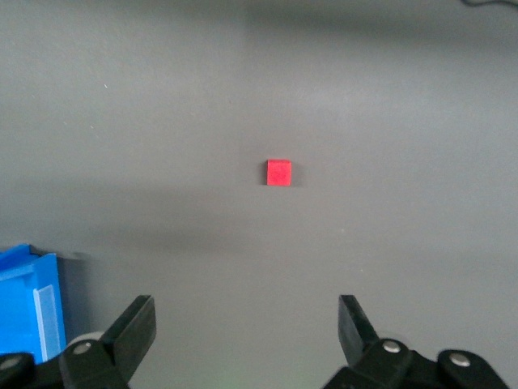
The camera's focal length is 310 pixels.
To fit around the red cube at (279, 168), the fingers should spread 4cm.
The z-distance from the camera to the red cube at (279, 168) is 50cm.
